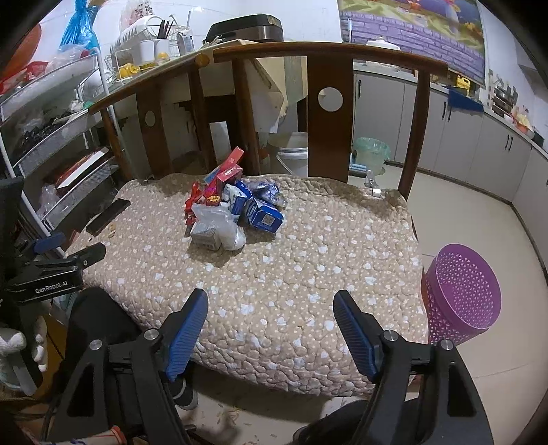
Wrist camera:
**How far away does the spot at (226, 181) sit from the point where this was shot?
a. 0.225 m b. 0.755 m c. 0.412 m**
c

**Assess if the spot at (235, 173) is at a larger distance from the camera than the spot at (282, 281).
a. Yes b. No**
a

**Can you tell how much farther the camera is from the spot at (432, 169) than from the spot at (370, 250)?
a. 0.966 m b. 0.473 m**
a

